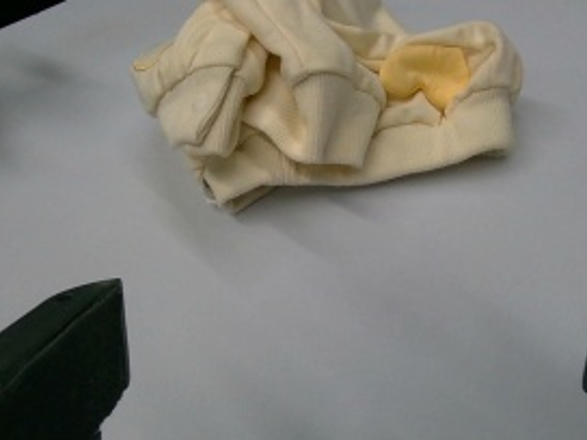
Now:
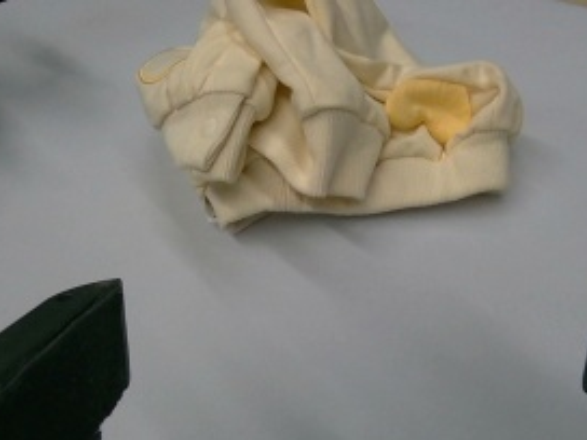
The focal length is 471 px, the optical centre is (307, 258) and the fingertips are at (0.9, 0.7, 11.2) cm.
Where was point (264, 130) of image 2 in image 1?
[257, 104]
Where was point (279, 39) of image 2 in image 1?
[265, 10]
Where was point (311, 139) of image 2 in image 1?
[303, 105]
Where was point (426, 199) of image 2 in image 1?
[427, 163]
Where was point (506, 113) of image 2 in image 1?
[504, 69]
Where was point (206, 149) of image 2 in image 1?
[197, 123]
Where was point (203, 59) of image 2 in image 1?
[192, 37]
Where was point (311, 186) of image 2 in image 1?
[306, 153]
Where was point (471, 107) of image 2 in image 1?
[468, 68]
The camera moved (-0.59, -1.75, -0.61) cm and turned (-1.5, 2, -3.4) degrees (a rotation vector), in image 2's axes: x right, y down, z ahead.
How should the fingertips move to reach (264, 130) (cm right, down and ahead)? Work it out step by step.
In image 1: (257, 104)
Lens distortion: small
With the camera's turn undone = (257, 104) rotated by (1.5, -2, 3.4) degrees = (250, 86)
Parallax in y = 86 - 130 = -44 px
Pixels from centre = 86 - 258 = -172 px
Depth = (focal length * move down - pixels from centre * move ahead) / parallax = (471 * (-1.75) - (-172) * (-0.61)) / (-44) = (-824.25 - 104.92) / (-44) = -929.17 / (-44) = 21.1 cm
Right of the camera = (x - centre x) * depth / focal length = (264 - 307) * 21.1 / 471 = -1.9 cm
Down from the camera = (y - centre y) * depth / focal length = (130 - 258) * 21.1 / 471 = -5.7 cm
From the fingertips = (right, down, depth) - fingertips = (-1.9, -5.7, 21.1) - (0.9, 0.7, 11.2) = (-2.8, -6.4, 9.9) cm
Would the fingertips close on that exact spot? no
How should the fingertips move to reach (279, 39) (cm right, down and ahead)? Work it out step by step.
In image 1: (265, 10)
Lens distortion: small
With the camera's turn undone = (265, 10) rotated by (1.5, -2, 3.4) degrees = (263, -9)
Parallax in y = -9 - 39 = -48 px
Pixels from centre = -9 - 258 = -267 px
Depth = (focal length * move down - pixels from centre * move ahead) / parallax = (471 * (-1.75) - (-267) * (-0.61)) / (-48) = (-824.25 - 162.87) / (-48) = -987.12 / (-48) = 20.6 cm
Right of the camera = (x - centre x) * depth / focal length = (279 - 307) * 20.6 / 471 = -1.2 cm
Down from the camera = (y - centre y) * depth / focal length = (39 - 258) * 20.6 / 471 = -9.6 cm
From the fingertips = (right, down, depth) - fingertips = (-1.2, -9.6, 20.6) - (0.9, 0.7, 11.2) = (-2.1, -10.3, 9.4) cm
Would the fingertips close on that exact spot? no
